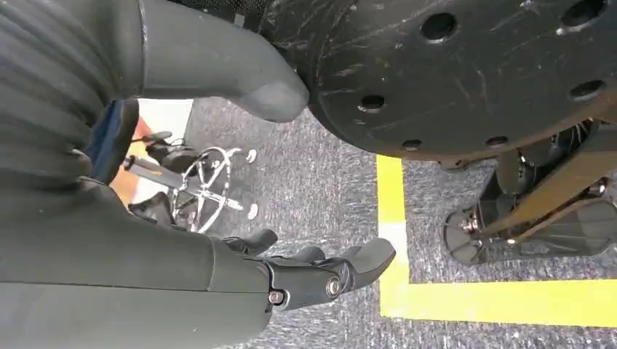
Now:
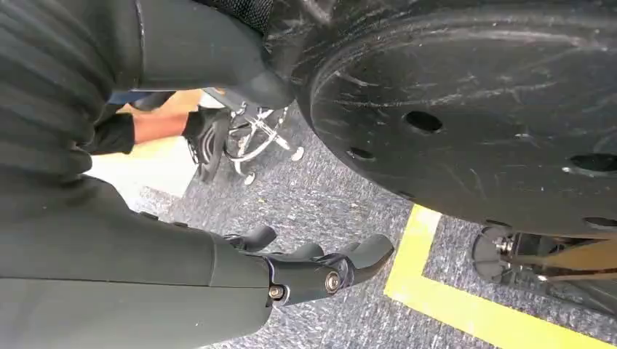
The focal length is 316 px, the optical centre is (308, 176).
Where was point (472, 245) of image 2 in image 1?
[442, 237]
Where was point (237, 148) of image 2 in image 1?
[189, 225]
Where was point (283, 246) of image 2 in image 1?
hidden
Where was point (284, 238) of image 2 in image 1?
hidden
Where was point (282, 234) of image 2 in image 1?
hidden
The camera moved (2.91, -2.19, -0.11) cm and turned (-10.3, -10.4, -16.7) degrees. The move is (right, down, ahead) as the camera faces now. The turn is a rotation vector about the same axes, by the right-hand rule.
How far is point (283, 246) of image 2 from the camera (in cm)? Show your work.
Same point in image 1: hidden, so can't triangulate
Depth by eye: about 69.1 cm
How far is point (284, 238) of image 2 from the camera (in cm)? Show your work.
Same point in image 1: hidden, so can't triangulate
Depth by eye: about 70.0 cm
